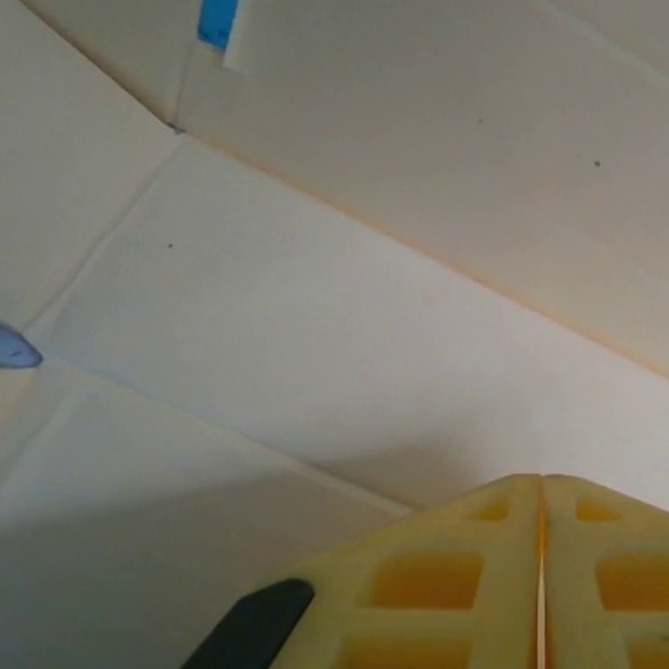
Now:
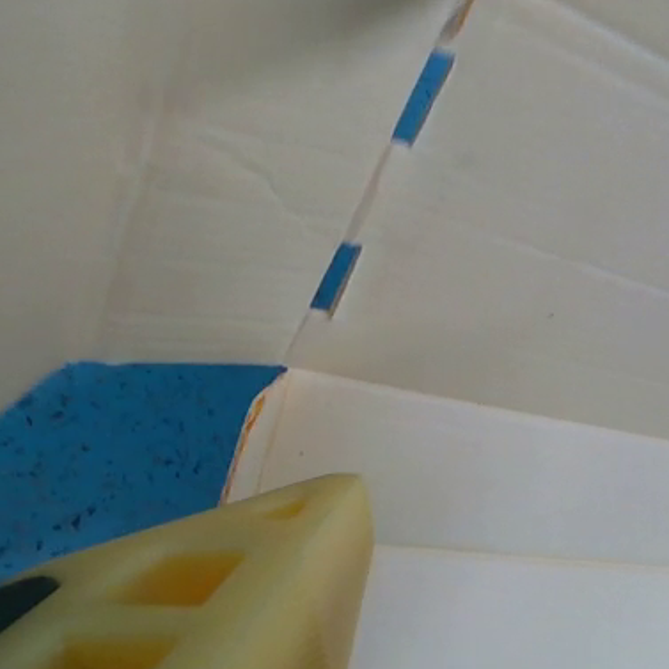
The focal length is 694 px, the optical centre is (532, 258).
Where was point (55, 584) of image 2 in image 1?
on the gripper
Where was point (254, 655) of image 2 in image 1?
on the gripper
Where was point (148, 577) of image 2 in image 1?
on the gripper
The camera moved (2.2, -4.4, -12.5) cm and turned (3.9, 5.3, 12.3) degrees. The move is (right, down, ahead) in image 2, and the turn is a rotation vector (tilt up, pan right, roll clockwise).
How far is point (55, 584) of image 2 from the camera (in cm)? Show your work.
Same point in image 1: it moves with the camera, so can't triangulate
Depth: about 6.3 cm
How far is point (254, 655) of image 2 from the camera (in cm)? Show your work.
Same point in image 1: it moves with the camera, so can't triangulate
Depth: about 6.0 cm
